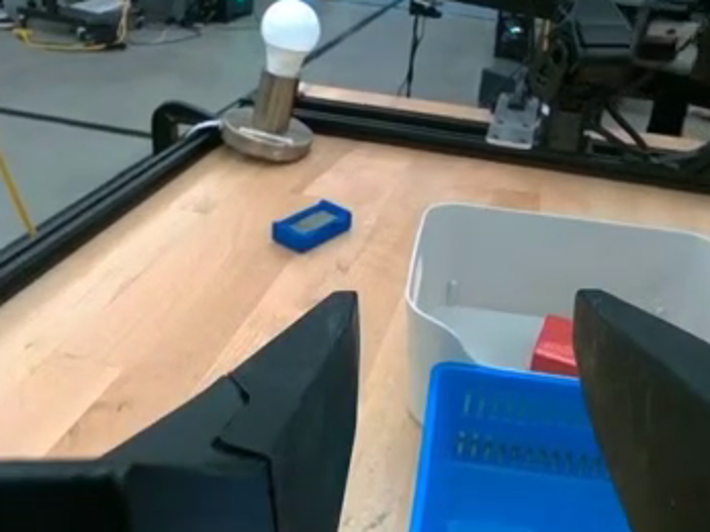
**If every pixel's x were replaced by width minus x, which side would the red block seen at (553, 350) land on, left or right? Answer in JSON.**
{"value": "left"}

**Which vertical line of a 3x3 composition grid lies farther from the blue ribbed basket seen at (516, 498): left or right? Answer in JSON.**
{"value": "left"}

